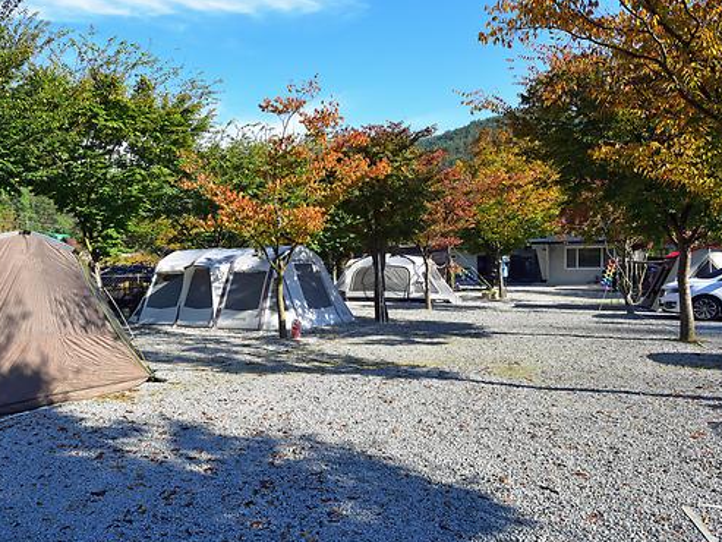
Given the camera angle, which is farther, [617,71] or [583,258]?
[583,258]

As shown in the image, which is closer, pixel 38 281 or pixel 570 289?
pixel 38 281

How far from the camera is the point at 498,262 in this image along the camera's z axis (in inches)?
945

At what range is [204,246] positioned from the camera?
21.5 m

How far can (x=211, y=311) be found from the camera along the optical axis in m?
13.6

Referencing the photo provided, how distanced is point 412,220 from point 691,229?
18.4 ft

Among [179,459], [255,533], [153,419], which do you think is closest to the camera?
[255,533]

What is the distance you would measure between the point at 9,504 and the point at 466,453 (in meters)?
3.28

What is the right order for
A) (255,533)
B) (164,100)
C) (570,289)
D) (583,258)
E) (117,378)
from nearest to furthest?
(255,533) → (117,378) → (164,100) → (570,289) → (583,258)

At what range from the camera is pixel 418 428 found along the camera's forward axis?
5.50 m

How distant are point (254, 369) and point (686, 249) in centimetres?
740

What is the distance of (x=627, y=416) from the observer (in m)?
5.93

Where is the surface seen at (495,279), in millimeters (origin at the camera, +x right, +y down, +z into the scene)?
(5928, 390, 27788)

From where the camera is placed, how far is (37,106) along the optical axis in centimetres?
1352

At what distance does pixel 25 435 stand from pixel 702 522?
5.13 m

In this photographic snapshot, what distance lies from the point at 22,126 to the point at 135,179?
9.08ft

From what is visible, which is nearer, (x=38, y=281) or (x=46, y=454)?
(x=46, y=454)

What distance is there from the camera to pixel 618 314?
16873mm

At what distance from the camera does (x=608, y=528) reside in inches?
137

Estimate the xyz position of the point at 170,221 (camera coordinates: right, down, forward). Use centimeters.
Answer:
(-694, -178, 2163)

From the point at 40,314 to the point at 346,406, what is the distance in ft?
11.4

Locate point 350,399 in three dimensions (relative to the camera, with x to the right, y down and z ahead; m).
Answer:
(-0.12, 1.41, 6.63)

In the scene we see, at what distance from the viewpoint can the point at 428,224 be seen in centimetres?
1667
